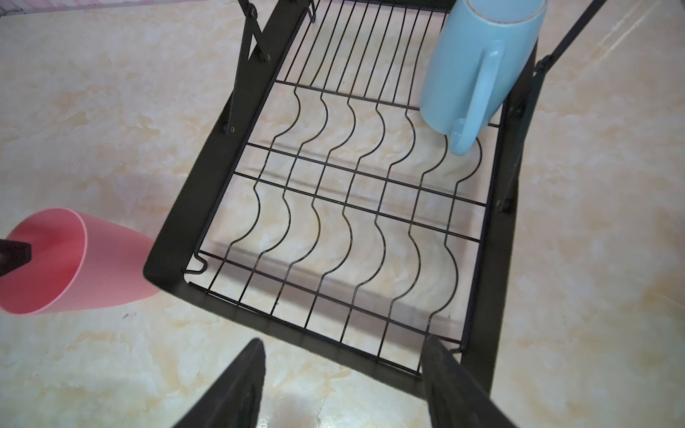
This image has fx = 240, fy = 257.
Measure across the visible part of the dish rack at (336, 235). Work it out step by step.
True span ≈ 28.8 cm
Edges: (220, 113), (516, 200)
Span in pixels = √((516 - 220)² + (200 - 113)²) = 309 px
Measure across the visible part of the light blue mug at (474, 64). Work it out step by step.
True span ≈ 7.2 cm
Edges: (436, 46), (514, 83)
Span in pixels = √((514 - 436)² + (83 - 46)²) = 86 px
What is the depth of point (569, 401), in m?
0.21
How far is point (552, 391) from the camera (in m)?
0.21
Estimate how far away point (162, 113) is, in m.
0.35
